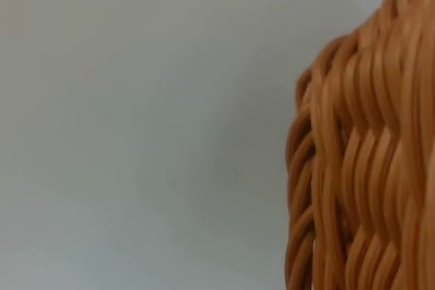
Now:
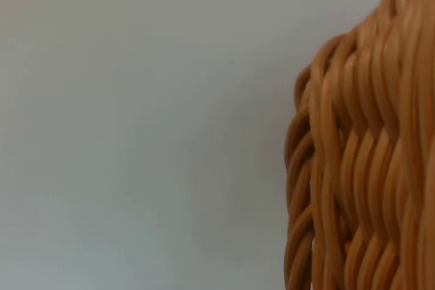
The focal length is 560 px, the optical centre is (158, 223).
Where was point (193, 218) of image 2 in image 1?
[125, 153]
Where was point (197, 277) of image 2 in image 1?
[141, 207]
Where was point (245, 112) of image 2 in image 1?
[154, 44]
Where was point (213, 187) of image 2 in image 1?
[138, 121]
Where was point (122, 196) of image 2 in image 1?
[51, 145]
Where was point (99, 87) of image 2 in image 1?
[5, 48]
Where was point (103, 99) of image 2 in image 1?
[11, 59]
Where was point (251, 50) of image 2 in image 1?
out of view
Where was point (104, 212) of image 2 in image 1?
[38, 163]
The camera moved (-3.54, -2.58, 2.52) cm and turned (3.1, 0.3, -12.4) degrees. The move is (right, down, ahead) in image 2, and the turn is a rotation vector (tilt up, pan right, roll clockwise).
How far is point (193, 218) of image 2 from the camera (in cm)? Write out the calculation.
In image 1: (125, 153)
Lens distortion: small
With the camera's turn undone = (125, 153) rotated by (-3.1, -0.3, 12.4) degrees = (135, 178)
Disparity in x = 135 - 193 = -58 px
Pixels from centre = 135 - 158 = -23 px
Depth = (focal length · move right - pixels from centre · move ahead) / disparity = (560 · (-3.54) - (-23) · 2.52) / (-58) = (-1982.4 - (-57.96)) / (-58) = -1924.44 / (-58) = 33.2 cm
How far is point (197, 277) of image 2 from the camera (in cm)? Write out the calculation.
In image 1: (141, 207)
Lens distortion: small
With the camera's turn undone = (141, 207) rotated by (-3.1, -0.3, 12.4) degrees = (139, 233)
Disparity in x = 139 - 197 = -58 px
Pixels from centre = 139 - 158 = -19 px
Depth = (focal length · move right - pixels from centre · move ahead) / disparity = (560 · (-3.54) - (-19) · 2.52) / (-58) = (-1982.4 - (-47.88)) / (-58) = -1934.52 / (-58) = 33.4 cm
